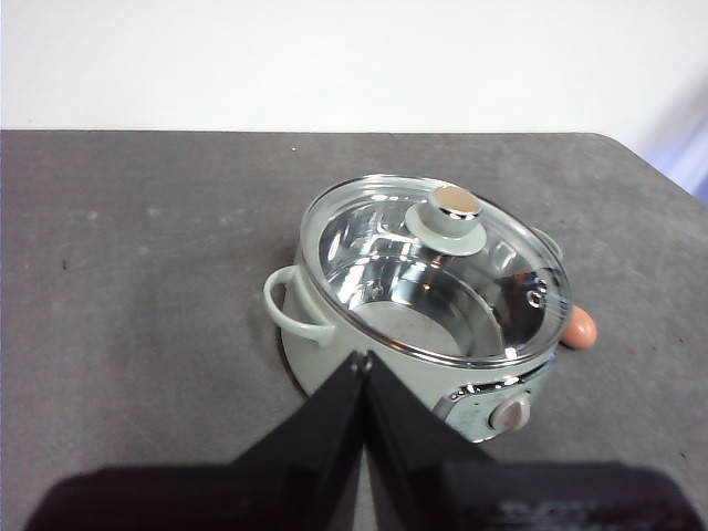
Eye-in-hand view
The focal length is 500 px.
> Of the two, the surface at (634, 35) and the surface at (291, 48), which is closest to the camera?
the surface at (291, 48)
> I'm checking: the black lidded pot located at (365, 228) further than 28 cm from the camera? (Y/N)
I can't find the black lidded pot in this picture.
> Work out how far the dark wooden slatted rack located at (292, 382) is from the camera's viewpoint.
I can't tell, because I don't see any dark wooden slatted rack.
